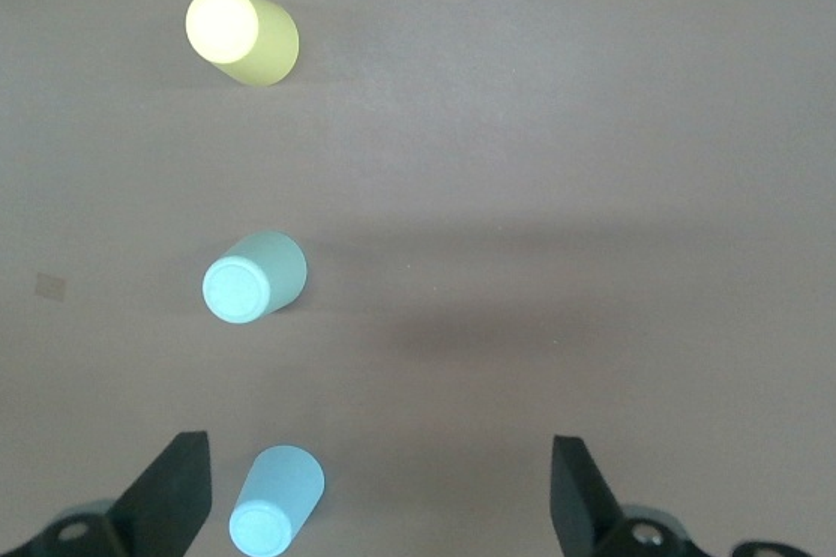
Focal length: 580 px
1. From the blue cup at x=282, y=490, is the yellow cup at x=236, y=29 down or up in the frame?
Up
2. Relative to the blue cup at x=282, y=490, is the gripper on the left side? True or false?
False
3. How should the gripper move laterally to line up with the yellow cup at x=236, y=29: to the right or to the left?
Left
